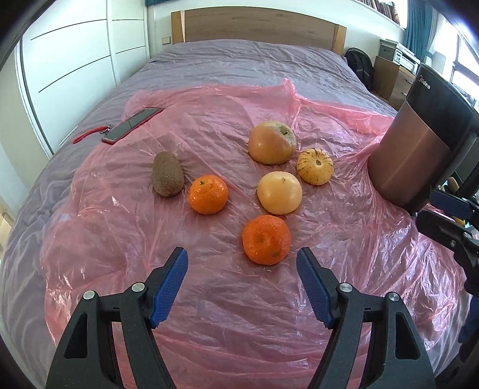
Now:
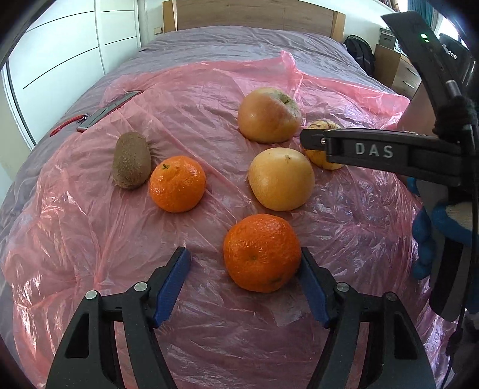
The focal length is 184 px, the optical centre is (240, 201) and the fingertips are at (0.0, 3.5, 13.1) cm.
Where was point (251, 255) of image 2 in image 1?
[261, 239]
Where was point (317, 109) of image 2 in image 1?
[310, 135]
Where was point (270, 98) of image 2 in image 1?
[273, 131]
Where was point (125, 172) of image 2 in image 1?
[167, 184]
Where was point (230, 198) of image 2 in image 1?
[244, 205]
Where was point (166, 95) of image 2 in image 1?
[188, 119]
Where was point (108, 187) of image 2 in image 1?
[149, 194]
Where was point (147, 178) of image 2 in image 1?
[181, 189]
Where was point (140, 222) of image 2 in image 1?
[181, 220]
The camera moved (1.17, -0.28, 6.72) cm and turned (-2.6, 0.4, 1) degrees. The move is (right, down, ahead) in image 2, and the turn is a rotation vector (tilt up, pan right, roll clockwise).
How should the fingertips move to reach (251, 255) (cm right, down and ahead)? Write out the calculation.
Same point in image 1: (261, 239)
Lens distortion: small
Corrected for the turn = (261, 239) rotated by (2.6, -0.4, -1) degrees = (260, 230)
Parallax in y = 230 − 255 = -25 px
Pixels from centre = 230 − 201 = 29 px
Depth = (focal length × move down − pixels from centre × move ahead) / parallax = (184 × (-0.28) − 29 × 6.72) / (-25) = (-51.52 − 194.88) / (-25) = -246.4 / (-25) = 9.9 cm
Right of the camera = (x − centre x) × depth / focal length = (251 − 240) × 9.9 / 184 = 0.6 cm
Down from the camera = (y − centre y) × depth / focal length = (255 − 201) × 9.9 / 184 = 2.9 cm
From the fingertips = (right, down, depth) − fingertips = (0.6, 2.9, 9.9) − (0.0, 3.5, 13.1) = (0.6, -0.6, -3.2) cm
Between the fingers? maybe
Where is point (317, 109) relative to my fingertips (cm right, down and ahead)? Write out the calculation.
Same point in image 1: (310, 135)
Lens distortion: too large to triangulate
Depth by eye ≈ 22.0 cm
Right of the camera ≈ 10.9 cm
Down from the camera ≈ -13.0 cm
From the fingertips = (right, down, depth) − fingertips = (10.9, -13.0, 22.0) − (0.0, 3.5, 13.1) = (10.9, -16.5, 8.9) cm
Between the fingers? no
